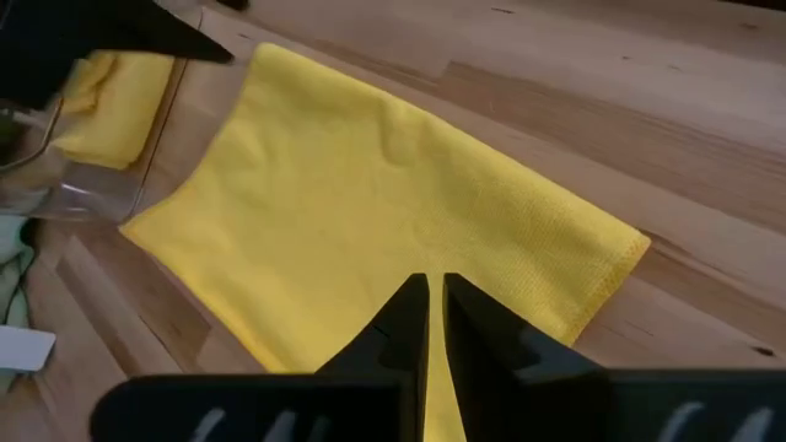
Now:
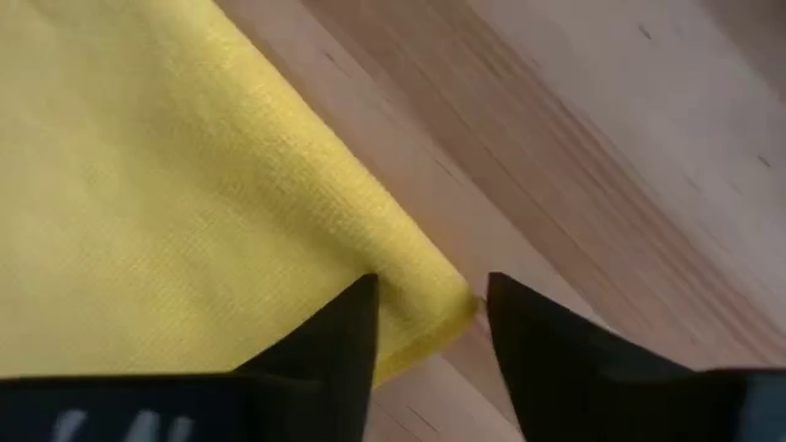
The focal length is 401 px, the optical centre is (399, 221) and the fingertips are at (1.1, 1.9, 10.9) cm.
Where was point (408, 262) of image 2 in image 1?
[596, 227]
